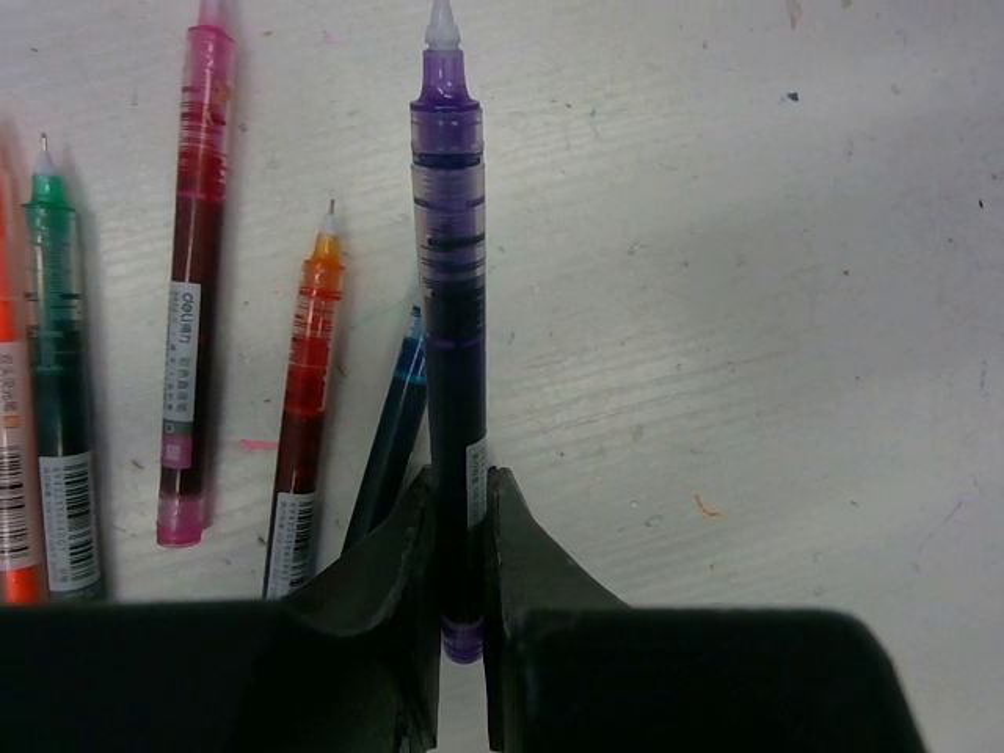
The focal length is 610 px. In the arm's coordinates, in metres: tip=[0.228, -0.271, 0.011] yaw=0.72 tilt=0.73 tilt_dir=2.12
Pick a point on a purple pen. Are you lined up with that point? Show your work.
Purple pen: at (447, 165)
Going straight down, the gripper lands at: (475, 476)
Offset right in the image: about -0.010 m
Offset up in the image: about 0.061 m
Image right, in the arm's axes = (cos(yaw), sin(yaw)) = (cos(0.72), sin(0.72)) = (0.752, 0.659)
Image up, in the arm's axes = (-sin(yaw), cos(yaw)) = (-0.659, 0.752)
Move = offset right * image right + offset up * image up = -0.010 * (0.752, 0.659) + 0.061 * (-0.659, 0.752) = (-0.048, 0.039) m
Target = tip + move = (0.228, -0.271) + (-0.048, 0.039) = (0.180, -0.232) m
Length of the move = sqrt((-0.048)^2 + 0.039^2) = 0.062 m
Lined up (within 0.02 m)? 0.062 >= 0.02, so no
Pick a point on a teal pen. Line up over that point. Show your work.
Teal pen: at (57, 349)
Going straight down, the gripper lands at: (475, 476)
Offset right in the image: about -0.089 m
Offset up in the image: about 0.034 m
Image right, in the arm's axes = (cos(yaw), sin(yaw)) = (cos(0.72), sin(0.72)) = (0.752, 0.659)
Image up, in the arm's axes = (-sin(yaw), cos(yaw)) = (-0.659, 0.752)
Move = offset right * image right + offset up * image up = -0.089 * (0.752, 0.659) + 0.034 * (-0.659, 0.752) = (-0.089, -0.033) m
Target = tip + move = (0.228, -0.271) + (-0.089, -0.033) = (0.139, -0.304) m
Length of the move = sqrt((-0.089)^2 + (-0.033)^2) = 0.095 m
Lined up to begin with (within 0.02 m)? 0.095 >= 0.02, so no
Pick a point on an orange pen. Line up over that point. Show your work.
Orange pen: at (22, 549)
Going straight down, the gripper lands at: (475, 476)
Offset right in the image: about -0.099 m
Offset up in the image: about -0.009 m
Image right, in the arm's axes = (cos(yaw), sin(yaw)) = (cos(0.72), sin(0.72)) = (0.752, 0.659)
Image up, in the arm's axes = (-sin(yaw), cos(yaw)) = (-0.659, 0.752)
Move = offset right * image right + offset up * image up = -0.099 * (0.752, 0.659) + (-0.009) * (-0.659, 0.752) = (-0.069, -0.072) m
Target = tip + move = (0.228, -0.271) + (-0.069, -0.072) = (0.159, -0.343) m
Length of the move = sqrt((-0.069)^2 + (-0.072)^2) = 0.100 m
Lined up to begin with (within 0.02 m)? 0.100 >= 0.02, so no
